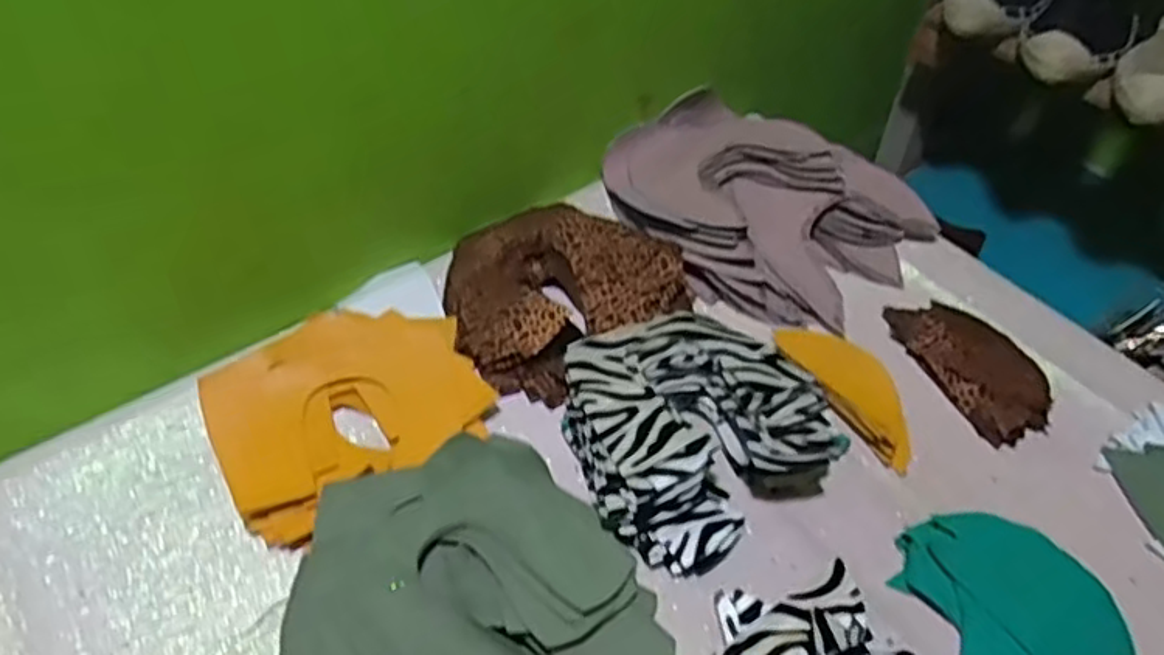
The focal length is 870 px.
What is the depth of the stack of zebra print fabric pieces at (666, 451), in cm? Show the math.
Endpoints: (573, 342), (741, 537)
Actual span: about 18.3 cm
Span in the image = sqrt((741 - 573)^2 + (537 - 342)^2) = 257 px
Depth = focal length * actual span / span in the image = 870 * 18.3 / 257 = 61.9 cm
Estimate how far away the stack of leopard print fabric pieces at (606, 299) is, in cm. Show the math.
Endpoints: (483, 378), (670, 242)
Actual span: about 19.1 cm
Span in the image = sqrt((670 - 483)^2 + (378 - 242)^2) = 231 px
Depth = focal length * actual span / span in the image = 870 * 19.1 / 231 = 71.9 cm
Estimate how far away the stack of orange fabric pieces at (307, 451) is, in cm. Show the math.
Endpoints: (217, 461), (455, 324)
Actual span: about 19.8 cm
Span in the image = sqrt((455 - 217)^2 + (461 - 324)^2) = 275 px
Depth = focal length * actual span / span in the image = 870 * 19.8 / 275 = 62.6 cm
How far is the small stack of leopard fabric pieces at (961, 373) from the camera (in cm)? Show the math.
Endpoints: (886, 307), (1012, 447)
Actual span: about 15.0 cm
Span in the image = sqrt((1012 - 886)^2 + (447 - 307)^2) = 188 px
Depth = focal length * actual span / span in the image = 870 * 15.0 / 188 = 69.4 cm
